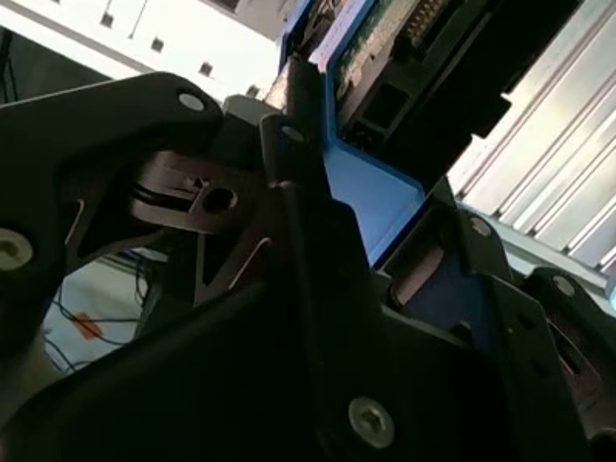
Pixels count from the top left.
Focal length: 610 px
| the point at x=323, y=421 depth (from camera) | 0.066 meters |
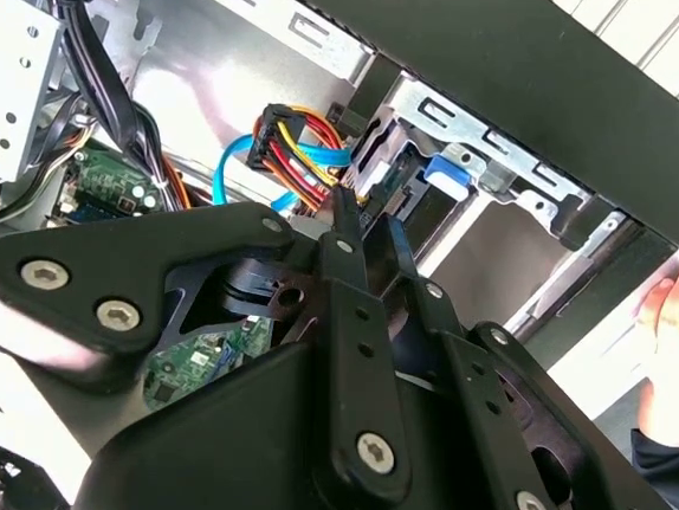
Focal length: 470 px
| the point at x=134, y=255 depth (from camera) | 0.080 meters |
